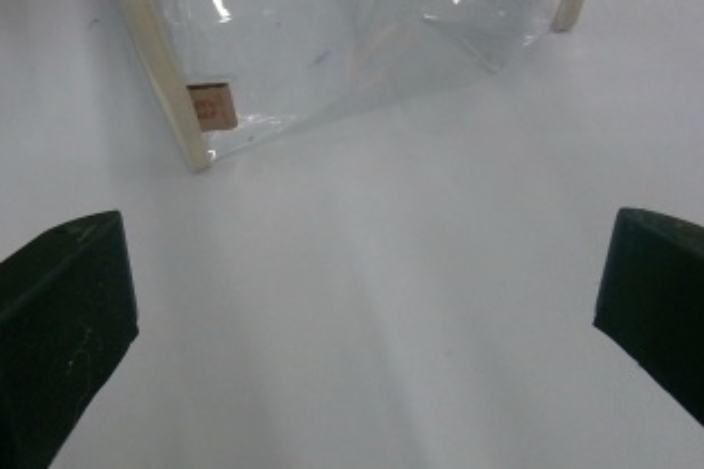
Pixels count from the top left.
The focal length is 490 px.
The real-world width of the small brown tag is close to 0.016 meters.
